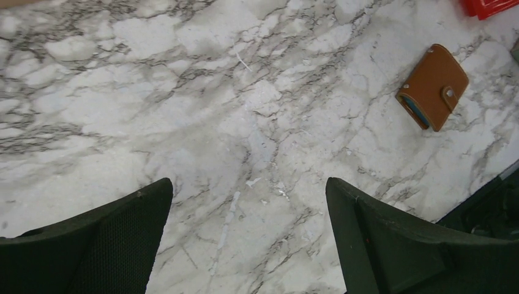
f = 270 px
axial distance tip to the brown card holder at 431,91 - 0.207 metres
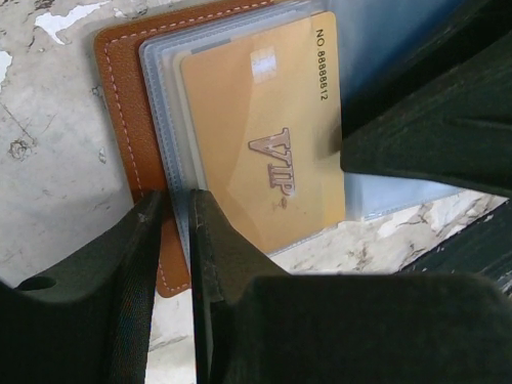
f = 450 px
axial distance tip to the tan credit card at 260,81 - 0.024 metres
